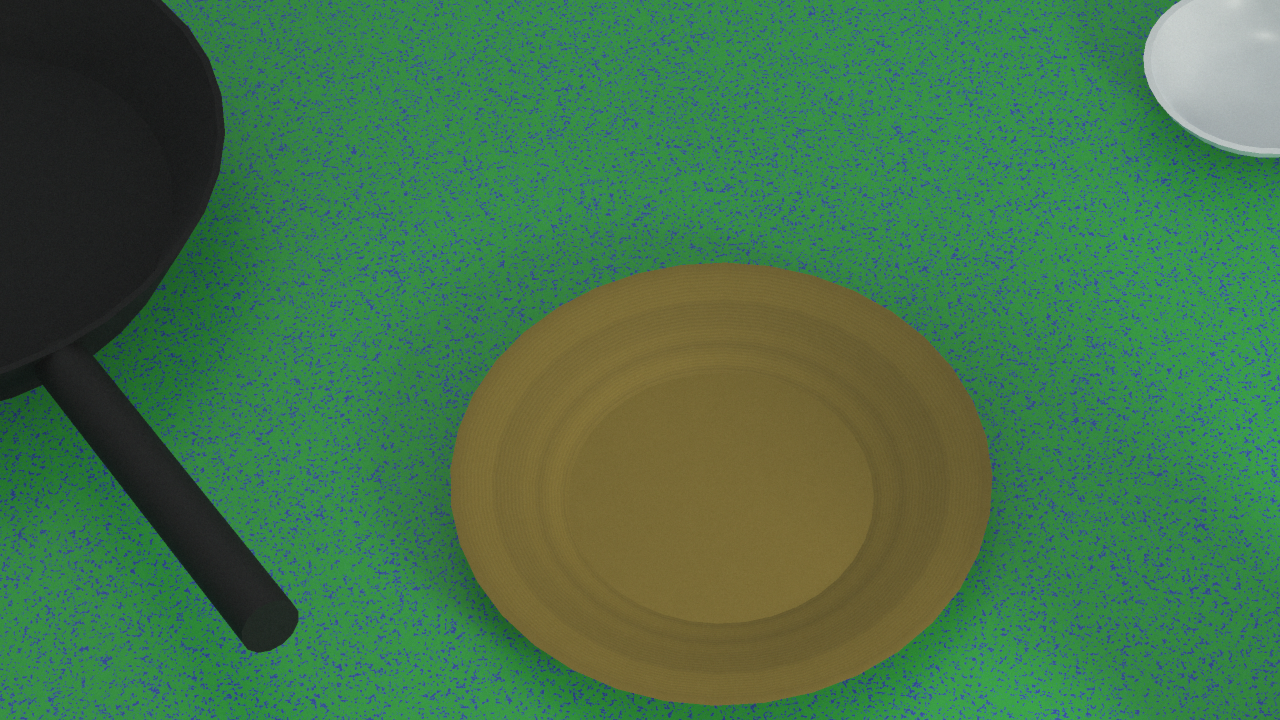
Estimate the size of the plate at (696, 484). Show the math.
True span ~ 20.0 cm
Edges: (451, 484), (991, 484)
Span in the image = 991 - 451 = 540 px
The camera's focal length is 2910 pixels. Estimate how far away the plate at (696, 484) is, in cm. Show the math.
Depth = focal length * true span / span in the image = 2910 * 20.0 / 540 = 107.8 cm
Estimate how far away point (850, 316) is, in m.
1.129
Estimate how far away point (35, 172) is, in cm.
120.3
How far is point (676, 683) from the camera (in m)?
1.030
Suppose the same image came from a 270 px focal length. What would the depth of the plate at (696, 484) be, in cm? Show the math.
Depth = focal length * true span / span in the image = 270 * 20.0 / 540 = 10.0 cm
